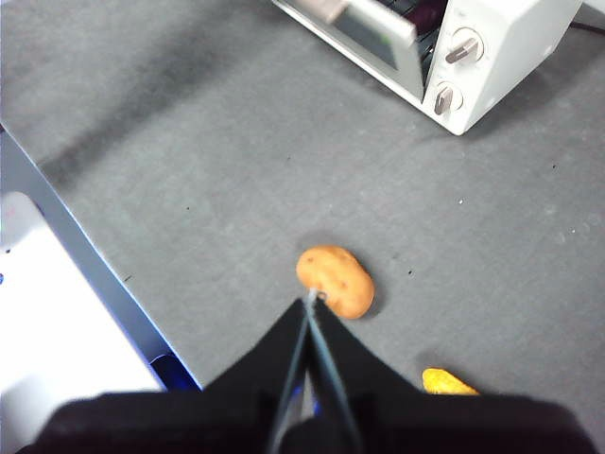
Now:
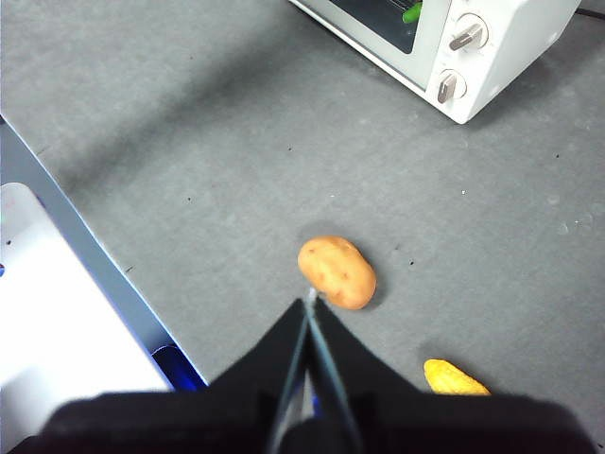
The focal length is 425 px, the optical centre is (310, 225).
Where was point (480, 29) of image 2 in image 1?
[476, 43]
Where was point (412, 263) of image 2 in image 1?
[410, 272]
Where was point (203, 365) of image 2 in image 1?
[201, 374]
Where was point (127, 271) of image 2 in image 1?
[125, 280]
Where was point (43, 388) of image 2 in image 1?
[42, 395]
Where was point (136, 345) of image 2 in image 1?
[134, 353]
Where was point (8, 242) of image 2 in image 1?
[8, 251]
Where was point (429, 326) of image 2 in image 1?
[428, 335]
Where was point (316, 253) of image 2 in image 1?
[314, 262]
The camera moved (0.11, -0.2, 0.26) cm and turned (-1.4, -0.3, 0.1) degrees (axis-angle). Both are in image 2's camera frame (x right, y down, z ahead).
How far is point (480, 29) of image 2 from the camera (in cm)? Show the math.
Match in image 1: (476, 43)
Lens distortion: small
With the camera's turn undone = (476, 43) rotated by (1.4, 0.3, -0.1) degrees = (480, 30)
Disparity in y = 30 - 29 = 1 px, too small to triangulate
Depth by eye ≈ 41.3 cm
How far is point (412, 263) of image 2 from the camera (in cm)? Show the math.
Match in image 1: (410, 272)
Lens distortion: small
With the camera's turn undone = (410, 272) rotated by (1.4, 0.3, -0.1) degrees = (412, 261)
Disparity in y = 261 - 263 = -2 px, too small to triangulate
Depth by eye ≈ 49.4 cm
